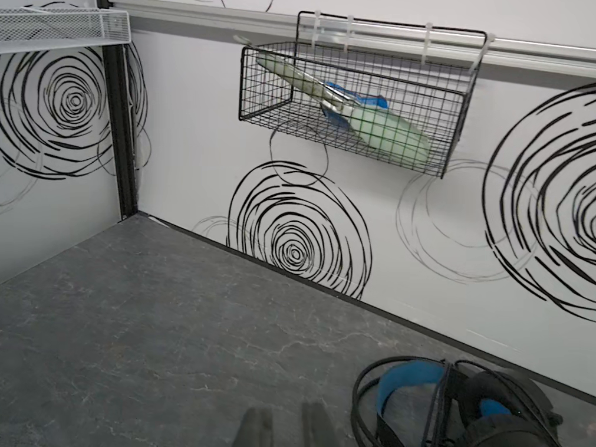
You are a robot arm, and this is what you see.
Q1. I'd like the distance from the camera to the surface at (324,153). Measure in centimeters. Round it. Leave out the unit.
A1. 69

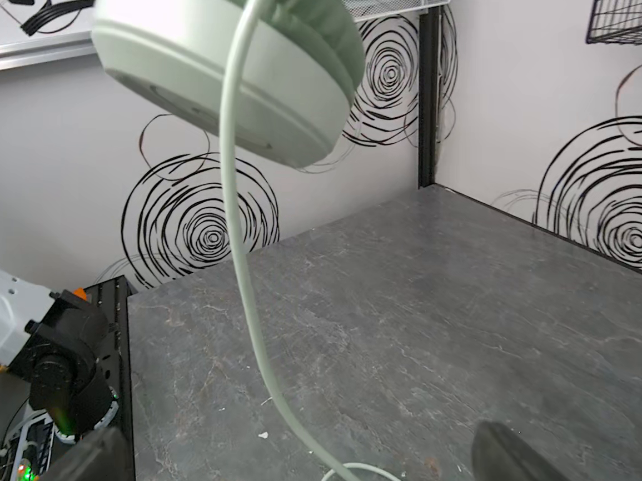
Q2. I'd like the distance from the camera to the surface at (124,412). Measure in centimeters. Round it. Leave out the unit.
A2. 45

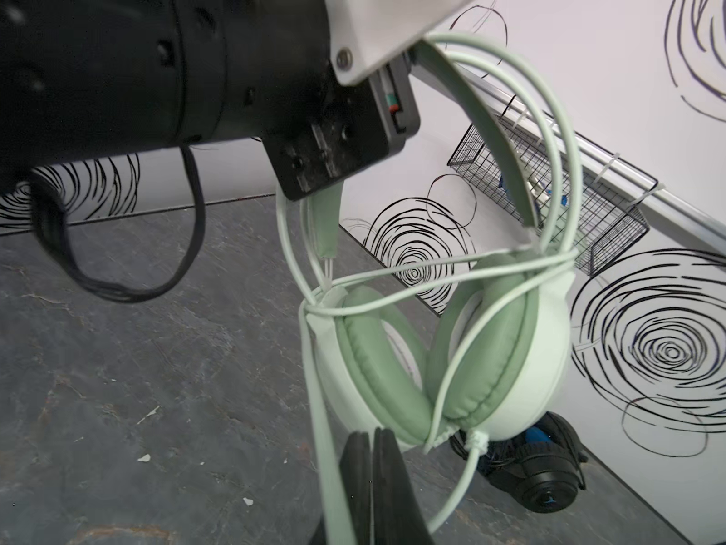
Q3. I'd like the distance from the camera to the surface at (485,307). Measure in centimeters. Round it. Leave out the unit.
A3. 17

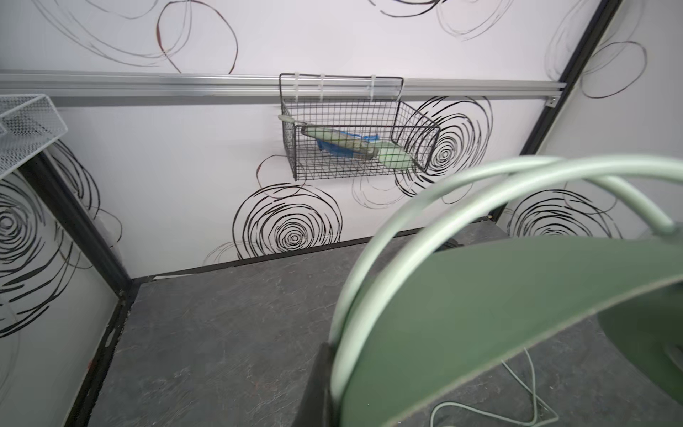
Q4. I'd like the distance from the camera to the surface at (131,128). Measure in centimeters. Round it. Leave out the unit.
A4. 45

